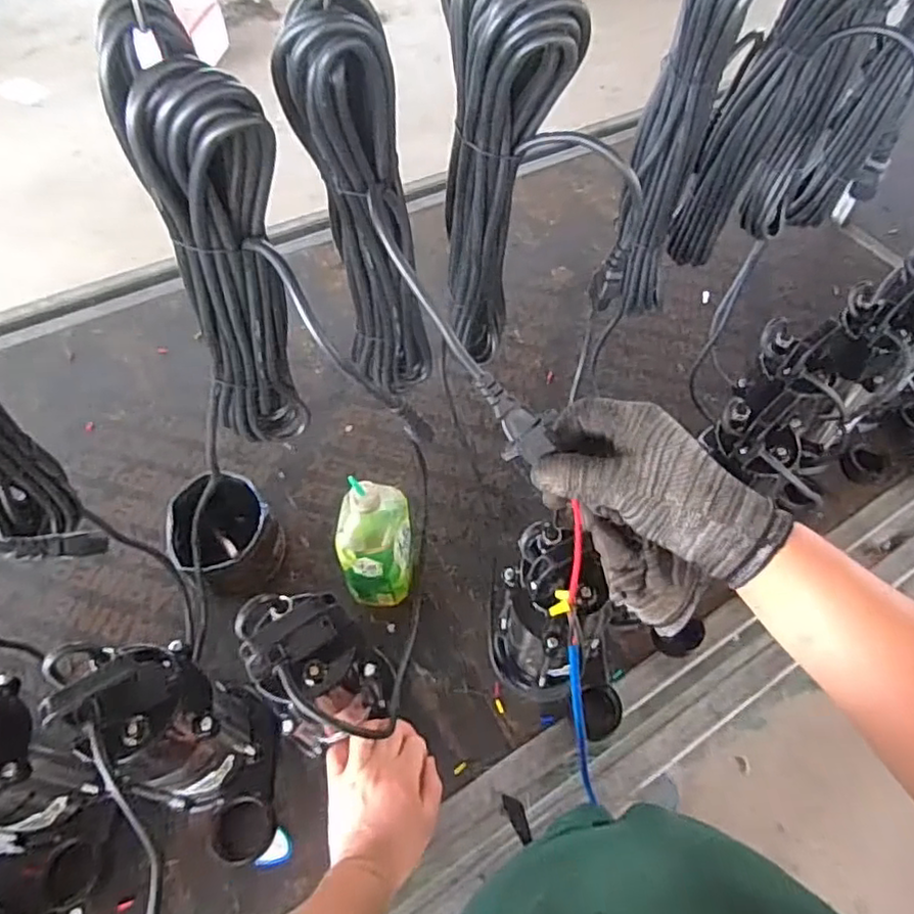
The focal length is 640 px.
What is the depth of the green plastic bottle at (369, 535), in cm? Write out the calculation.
Endpoints: (371, 481), (371, 608)
Actual size ≈ 14.7 cm
Size in the image = 608 - 481 = 127 px
Distance from the camera = focal length × actual size / size in the image = 640 × 14.7 / 127 = 74.1 cm
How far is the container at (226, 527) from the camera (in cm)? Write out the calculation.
Endpoints: (227, 472), (227, 598)
Actual size ≈ 15.8 cm
Size in the image = 598 - 472 = 126 px
Distance from the camera = focal length × actual size / size in the image = 640 × 15.8 / 126 = 80.3 cm
